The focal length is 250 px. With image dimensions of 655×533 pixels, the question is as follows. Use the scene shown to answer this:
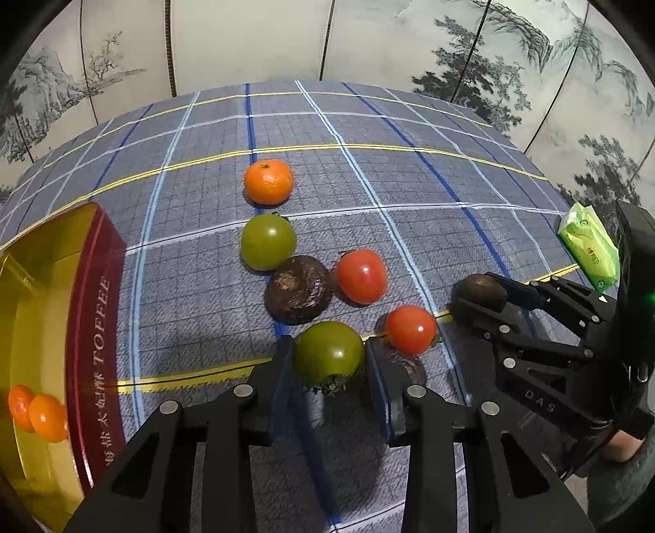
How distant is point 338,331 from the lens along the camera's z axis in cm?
11.5

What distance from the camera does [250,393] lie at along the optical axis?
7.4 centimetres

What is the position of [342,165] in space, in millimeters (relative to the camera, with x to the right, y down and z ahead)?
(14, -117, 243)

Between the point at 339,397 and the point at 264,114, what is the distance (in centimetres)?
35.8

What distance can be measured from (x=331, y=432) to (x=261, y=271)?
0.361 feet

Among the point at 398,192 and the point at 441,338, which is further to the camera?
the point at 398,192

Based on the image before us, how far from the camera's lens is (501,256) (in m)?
0.209

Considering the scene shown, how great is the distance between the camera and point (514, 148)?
44.7 cm

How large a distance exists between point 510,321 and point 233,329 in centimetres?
17.1

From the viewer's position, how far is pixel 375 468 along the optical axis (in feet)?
0.358

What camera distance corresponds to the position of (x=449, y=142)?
338 millimetres

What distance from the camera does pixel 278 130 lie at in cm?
27.0

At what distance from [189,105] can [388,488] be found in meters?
0.544

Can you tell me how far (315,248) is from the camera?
181 millimetres

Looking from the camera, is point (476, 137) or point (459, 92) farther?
point (459, 92)

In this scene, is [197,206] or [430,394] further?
[197,206]

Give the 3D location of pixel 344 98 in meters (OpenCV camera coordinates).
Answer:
(0.030, -0.324, 0.371)

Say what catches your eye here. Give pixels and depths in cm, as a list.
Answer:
- red tomatoes (362, 276): 14.4 cm
- table (409, 172): 25.6 cm
